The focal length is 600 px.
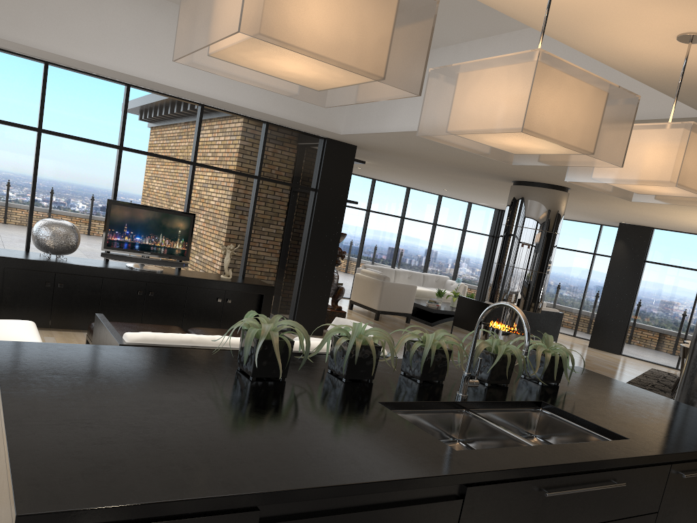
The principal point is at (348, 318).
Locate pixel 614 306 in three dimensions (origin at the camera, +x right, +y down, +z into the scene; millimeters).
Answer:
(5669, -263, 12816)

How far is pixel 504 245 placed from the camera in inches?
354

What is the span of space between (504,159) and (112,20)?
200 inches

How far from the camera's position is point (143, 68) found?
6227mm

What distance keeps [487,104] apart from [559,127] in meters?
0.25

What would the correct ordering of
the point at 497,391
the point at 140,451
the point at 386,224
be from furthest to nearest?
1. the point at 386,224
2. the point at 497,391
3. the point at 140,451

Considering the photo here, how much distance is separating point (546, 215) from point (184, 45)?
766 centimetres

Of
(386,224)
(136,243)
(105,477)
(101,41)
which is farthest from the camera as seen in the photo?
(386,224)

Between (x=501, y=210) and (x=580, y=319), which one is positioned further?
(x=501, y=210)

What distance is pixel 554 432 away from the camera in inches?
100

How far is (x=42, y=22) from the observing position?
569 cm

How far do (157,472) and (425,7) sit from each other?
1354 mm

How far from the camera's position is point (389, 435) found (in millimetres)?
1802

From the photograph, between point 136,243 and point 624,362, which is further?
point 624,362

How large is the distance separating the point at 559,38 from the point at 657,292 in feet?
35.8

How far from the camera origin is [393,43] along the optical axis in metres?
1.58

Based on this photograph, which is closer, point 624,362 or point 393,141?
point 393,141

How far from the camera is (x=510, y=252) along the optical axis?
8.90m

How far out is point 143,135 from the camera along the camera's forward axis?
275 inches

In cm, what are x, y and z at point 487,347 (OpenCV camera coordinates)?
(65, 13, 281)

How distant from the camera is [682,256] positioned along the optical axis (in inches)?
478

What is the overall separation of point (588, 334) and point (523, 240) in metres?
6.62

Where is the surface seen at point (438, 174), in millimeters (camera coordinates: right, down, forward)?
(1502, -2422, 10082)
